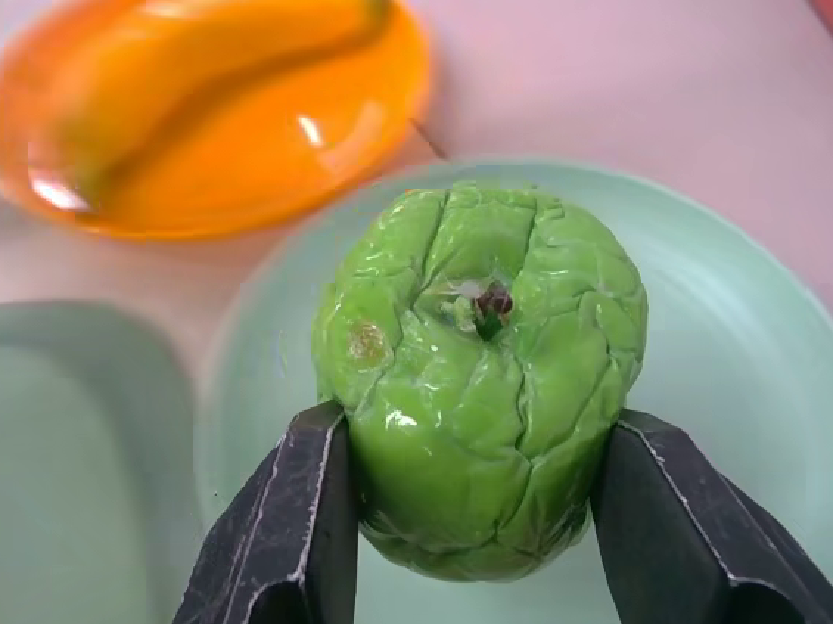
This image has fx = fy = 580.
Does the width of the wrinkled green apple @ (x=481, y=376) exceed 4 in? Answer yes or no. No
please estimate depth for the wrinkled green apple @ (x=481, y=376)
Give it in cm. About 7.8 cm
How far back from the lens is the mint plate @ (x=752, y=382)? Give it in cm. About 18.7 cm
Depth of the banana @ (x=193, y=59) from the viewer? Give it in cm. About 25.4 cm
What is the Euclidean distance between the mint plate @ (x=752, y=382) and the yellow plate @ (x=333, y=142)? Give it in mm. About 186 mm
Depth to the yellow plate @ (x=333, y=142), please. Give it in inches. About 9.8 in
